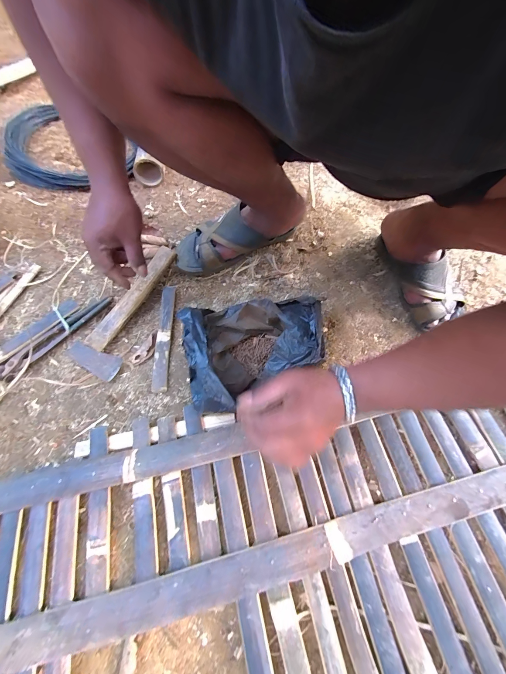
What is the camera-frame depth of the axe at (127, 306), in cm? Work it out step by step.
Edge pixels: (174, 252), (75, 362)
Real size across the view ≈ 27.8 cm
Size in pixels = √((174 − 75)² + (362 − 252)²) = 148 px
Focal length ≈ 270 px
Depth = focal length × real size ÷ size in pixels = 270 × 27.8 ÷ 148 = 50.7 cm
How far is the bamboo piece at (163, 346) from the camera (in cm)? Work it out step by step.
Edge pixels: (168, 286), (159, 393)
Real size across the view ≈ 19.5 cm
Size in pixels = √((168 − 159)² + (393 − 286)²) = 107 px
Depth = focal length × real size ÷ size in pixels = 270 × 19.5 ÷ 107 = 49.2 cm
